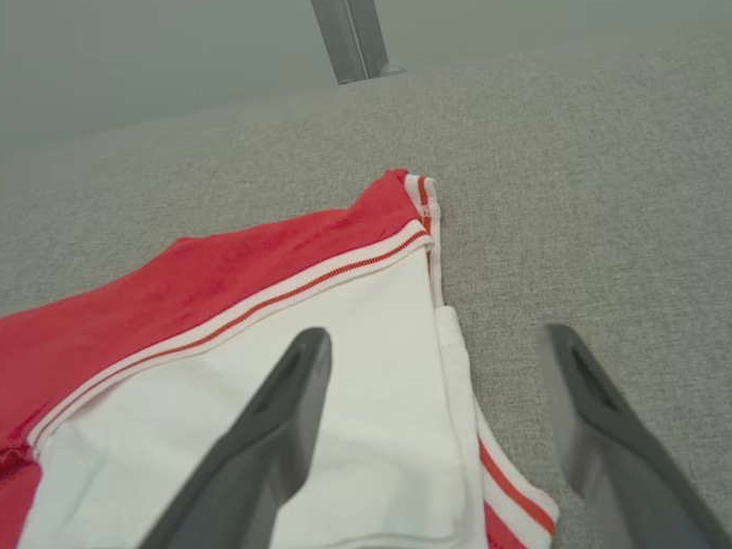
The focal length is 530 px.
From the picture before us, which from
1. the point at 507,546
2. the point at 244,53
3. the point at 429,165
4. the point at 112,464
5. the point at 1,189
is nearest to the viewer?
the point at 507,546

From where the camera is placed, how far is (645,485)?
2.64 inches

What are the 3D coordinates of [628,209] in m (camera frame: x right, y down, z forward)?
(0.112, -0.028, 0.216)

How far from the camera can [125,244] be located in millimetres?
293

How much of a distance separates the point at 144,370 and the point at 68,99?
2.086 ft

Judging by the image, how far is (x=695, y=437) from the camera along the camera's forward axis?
0.485 ft

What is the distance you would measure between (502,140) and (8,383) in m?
0.256

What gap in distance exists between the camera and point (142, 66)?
672 mm

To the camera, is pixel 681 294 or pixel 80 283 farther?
pixel 80 283

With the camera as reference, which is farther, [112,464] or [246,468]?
[112,464]

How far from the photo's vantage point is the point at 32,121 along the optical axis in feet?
2.439

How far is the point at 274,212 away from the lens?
276 millimetres

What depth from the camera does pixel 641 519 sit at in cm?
6.4

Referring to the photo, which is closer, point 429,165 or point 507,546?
point 507,546

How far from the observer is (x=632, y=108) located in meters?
0.268

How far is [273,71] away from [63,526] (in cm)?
59.1

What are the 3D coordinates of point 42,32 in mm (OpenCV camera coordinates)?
(-376, -282, 649)

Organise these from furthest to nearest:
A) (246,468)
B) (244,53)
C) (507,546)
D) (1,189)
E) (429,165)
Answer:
1. (244,53)
2. (1,189)
3. (429,165)
4. (507,546)
5. (246,468)

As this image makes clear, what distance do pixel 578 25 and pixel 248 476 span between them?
0.634 metres

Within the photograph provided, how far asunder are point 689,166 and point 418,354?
0.510 ft

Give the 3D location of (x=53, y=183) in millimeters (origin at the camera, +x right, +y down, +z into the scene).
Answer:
(-212, -62, 378)

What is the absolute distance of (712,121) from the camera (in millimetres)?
247

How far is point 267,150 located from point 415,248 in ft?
0.498
